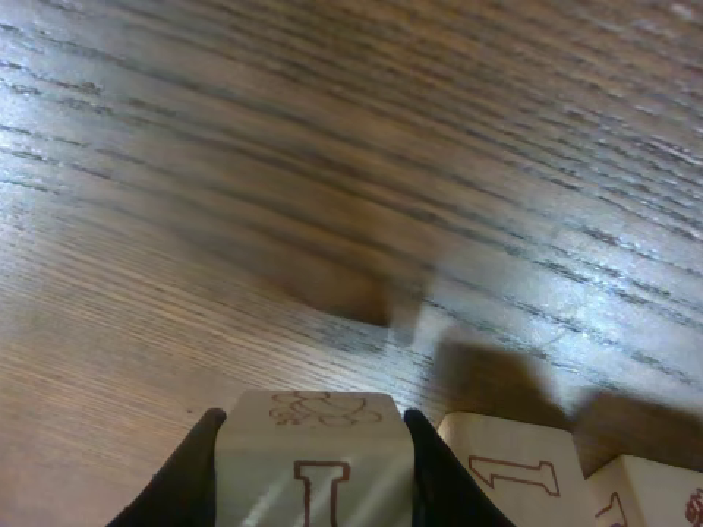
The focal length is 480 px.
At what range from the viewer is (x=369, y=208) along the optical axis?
8.2cm

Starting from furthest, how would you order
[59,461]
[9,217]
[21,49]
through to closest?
[59,461] → [9,217] → [21,49]

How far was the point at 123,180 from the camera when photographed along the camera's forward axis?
0.272ft

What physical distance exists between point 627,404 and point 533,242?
51 millimetres

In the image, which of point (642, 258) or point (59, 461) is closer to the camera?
point (642, 258)

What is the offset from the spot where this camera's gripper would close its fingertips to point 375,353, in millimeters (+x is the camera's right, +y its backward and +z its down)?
(13, -10, -15)

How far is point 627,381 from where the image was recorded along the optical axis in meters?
0.103

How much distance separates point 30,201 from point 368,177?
2.61 inches

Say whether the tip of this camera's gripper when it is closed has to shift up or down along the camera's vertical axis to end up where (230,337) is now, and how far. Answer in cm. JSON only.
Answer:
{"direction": "up", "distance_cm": 1.8}

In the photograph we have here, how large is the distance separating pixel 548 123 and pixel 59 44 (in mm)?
74

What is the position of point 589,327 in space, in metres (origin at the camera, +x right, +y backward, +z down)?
(0.045, -0.094, 0.012)

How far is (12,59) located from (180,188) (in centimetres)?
3.2

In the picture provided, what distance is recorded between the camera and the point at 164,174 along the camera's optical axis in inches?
3.19

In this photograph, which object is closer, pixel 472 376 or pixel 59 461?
pixel 472 376

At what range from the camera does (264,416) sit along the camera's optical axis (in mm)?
84

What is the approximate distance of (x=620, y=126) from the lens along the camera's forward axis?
0.070m

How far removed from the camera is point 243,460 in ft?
0.245

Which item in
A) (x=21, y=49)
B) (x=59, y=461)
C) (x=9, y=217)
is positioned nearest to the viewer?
(x=21, y=49)

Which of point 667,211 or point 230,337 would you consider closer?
point 667,211

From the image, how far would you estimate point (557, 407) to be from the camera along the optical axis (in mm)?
111

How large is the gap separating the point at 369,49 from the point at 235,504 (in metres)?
0.073

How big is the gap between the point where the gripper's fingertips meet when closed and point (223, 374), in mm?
33

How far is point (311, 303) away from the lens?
3.84 inches

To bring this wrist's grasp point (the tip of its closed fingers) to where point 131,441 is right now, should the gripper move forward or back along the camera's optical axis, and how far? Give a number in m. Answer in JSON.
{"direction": "forward", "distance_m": 0.049}

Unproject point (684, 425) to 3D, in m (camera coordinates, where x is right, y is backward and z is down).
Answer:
(0.073, -0.110, 0.036)

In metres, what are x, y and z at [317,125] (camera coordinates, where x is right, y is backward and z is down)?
(-0.005, -0.073, -0.021)
